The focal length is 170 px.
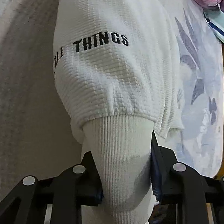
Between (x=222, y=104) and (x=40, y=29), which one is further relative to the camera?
(x=222, y=104)

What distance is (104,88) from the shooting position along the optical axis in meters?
0.09

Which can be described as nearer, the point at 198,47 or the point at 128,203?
the point at 128,203

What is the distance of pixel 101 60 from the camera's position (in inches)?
3.61

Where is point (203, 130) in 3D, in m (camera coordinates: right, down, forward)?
(0.355, 0.081, 0.584)

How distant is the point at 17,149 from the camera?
15.3 cm

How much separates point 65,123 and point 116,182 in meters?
0.13

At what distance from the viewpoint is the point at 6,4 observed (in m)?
0.13

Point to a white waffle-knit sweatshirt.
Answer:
(106, 22)

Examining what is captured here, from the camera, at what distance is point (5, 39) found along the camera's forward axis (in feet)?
0.44

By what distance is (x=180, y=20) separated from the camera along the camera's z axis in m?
0.45

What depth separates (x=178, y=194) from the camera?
6.5cm

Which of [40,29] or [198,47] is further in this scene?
[198,47]

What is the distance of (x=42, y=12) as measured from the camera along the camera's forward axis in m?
0.16

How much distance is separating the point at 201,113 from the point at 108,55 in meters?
0.57

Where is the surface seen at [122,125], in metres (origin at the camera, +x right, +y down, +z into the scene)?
(0.005, 0.007, 0.086)

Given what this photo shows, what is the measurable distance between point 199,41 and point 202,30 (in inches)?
3.70

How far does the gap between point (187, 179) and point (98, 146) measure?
0.05m
